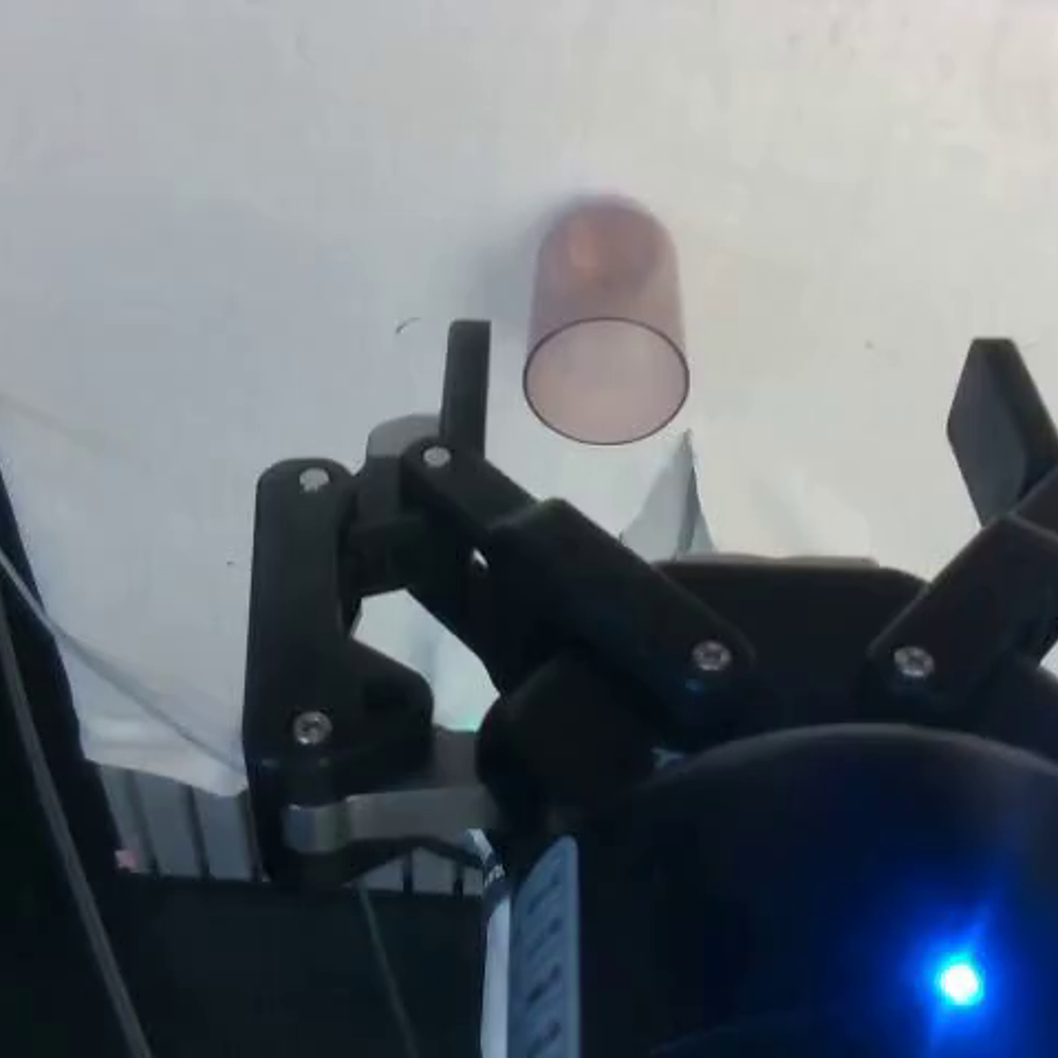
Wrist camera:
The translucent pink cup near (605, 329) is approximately six centimetres in width.
